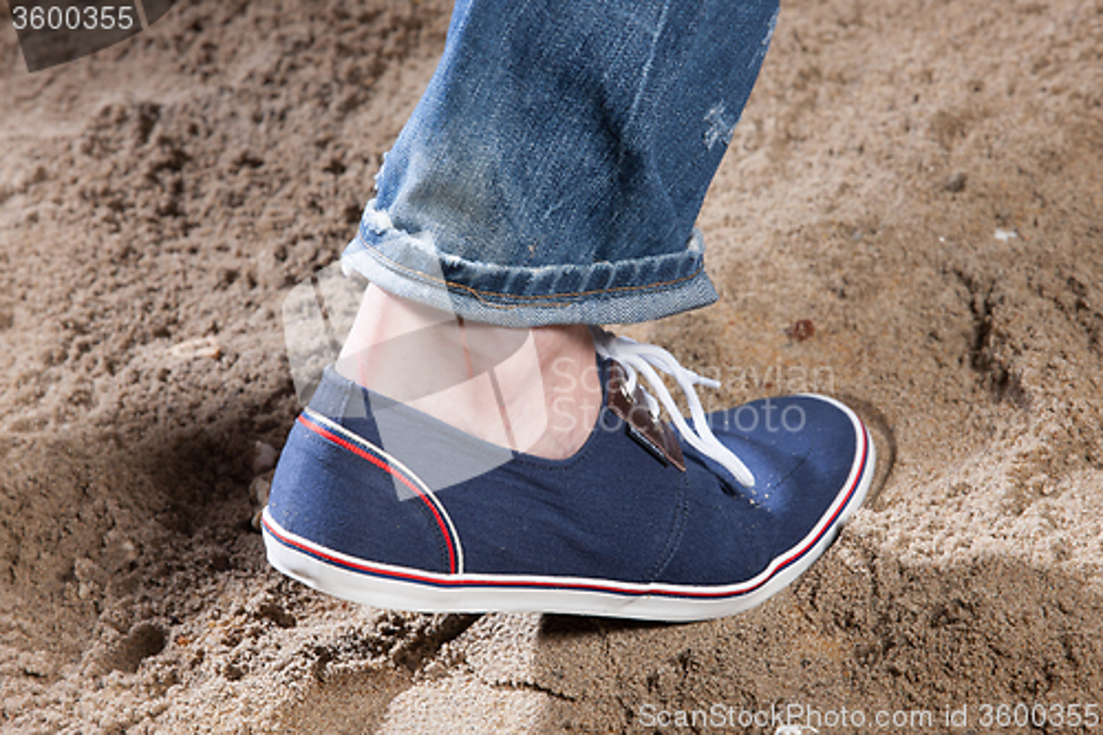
### Say the depth of the blue canvas sneaker located at [568, 513]. (in centimeters) A rough figure will do.
about 49 cm

### Is the rolled denim cuff located at [528, 285] or the white rubber sole located at [559, 590] the nearer one?
the rolled denim cuff

### What's the depth to pixel [243, 552] (centimeters)? A rough figure will do.
about 58 cm

### Guess how far pixel [510, 623] is from the lens. (in centimeters) A rough figure will do.
about 55 cm

### Please report the distance between the lens and pixel [384, 310]. (in centimeters) A rough figure will do.
about 45 cm

### From the camera, how far is pixel [905, 504] (centimeters)? A rough figure will do.
about 55 cm

